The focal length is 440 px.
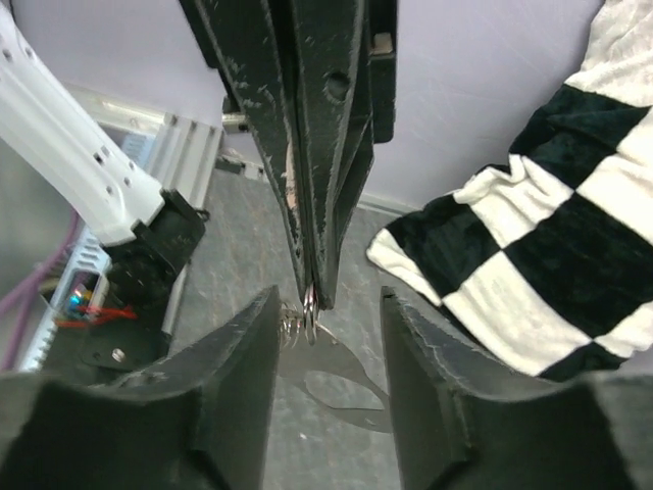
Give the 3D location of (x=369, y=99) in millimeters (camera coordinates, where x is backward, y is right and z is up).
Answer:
(-171, 17, 57)

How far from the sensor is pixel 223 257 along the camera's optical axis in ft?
1.933

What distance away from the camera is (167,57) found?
631 millimetres

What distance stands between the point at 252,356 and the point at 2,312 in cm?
48.8

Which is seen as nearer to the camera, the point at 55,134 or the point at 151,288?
the point at 55,134

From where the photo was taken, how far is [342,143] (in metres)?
0.150

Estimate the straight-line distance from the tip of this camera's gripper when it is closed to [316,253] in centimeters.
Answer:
1.8

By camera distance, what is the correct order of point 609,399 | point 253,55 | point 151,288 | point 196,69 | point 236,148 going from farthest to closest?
1. point 236,148
2. point 196,69
3. point 151,288
4. point 253,55
5. point 609,399

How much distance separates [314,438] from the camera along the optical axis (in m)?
0.494

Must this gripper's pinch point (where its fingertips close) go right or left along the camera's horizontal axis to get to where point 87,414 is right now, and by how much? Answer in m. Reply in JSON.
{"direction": "left", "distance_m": 0.021}

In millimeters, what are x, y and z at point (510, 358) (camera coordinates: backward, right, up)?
(-616, 260, -161)

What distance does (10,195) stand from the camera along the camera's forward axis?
20.88 inches

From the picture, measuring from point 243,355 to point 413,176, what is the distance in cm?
73.4

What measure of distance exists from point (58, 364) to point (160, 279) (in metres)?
0.143

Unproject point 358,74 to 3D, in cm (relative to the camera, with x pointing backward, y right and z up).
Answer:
(-15.7, 1.2, 6.1)

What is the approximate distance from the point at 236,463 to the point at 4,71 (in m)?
0.359

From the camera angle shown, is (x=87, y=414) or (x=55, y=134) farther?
(x=55, y=134)

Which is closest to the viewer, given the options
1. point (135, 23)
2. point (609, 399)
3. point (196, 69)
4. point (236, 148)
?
point (609, 399)

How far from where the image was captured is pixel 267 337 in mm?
104

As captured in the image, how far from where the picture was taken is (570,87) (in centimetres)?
58.7

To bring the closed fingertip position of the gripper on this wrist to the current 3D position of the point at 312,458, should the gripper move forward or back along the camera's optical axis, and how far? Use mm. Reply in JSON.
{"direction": "forward", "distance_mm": 331}

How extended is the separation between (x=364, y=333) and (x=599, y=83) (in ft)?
1.448

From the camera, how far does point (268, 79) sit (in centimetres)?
14.1

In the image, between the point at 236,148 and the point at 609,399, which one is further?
the point at 236,148

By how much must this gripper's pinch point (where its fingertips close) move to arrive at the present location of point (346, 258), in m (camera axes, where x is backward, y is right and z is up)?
(-0.512, 0.029, -0.003)

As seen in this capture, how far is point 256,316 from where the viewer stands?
0.113 m

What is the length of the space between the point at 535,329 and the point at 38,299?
599mm
